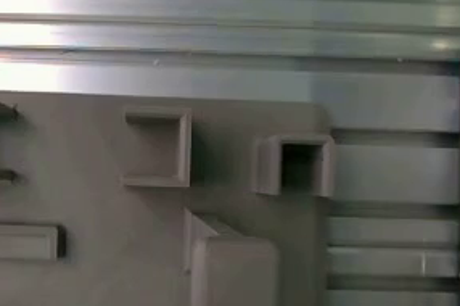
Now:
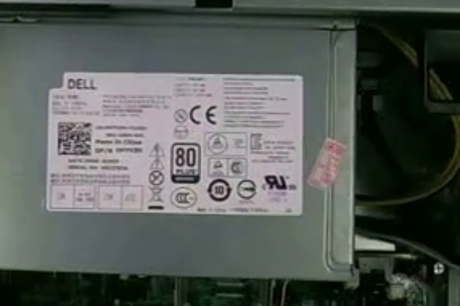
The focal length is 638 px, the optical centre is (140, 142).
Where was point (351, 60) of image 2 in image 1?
out of view
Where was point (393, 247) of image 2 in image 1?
out of view
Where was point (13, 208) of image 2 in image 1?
out of view
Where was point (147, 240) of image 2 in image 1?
out of view
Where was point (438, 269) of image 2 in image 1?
out of view
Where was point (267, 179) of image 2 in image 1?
out of view
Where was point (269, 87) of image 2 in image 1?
out of view
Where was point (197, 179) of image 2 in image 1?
out of view
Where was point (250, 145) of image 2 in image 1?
out of view
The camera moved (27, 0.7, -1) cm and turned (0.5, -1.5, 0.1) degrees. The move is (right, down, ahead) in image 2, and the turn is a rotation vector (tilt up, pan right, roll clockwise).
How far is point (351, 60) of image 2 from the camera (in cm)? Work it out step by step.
In image 1: out of view, so can't triangulate
Depth ≈ 19.4 cm
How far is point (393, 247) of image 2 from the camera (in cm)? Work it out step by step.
In image 1: out of view, so can't triangulate
Depth ≈ 33.2 cm
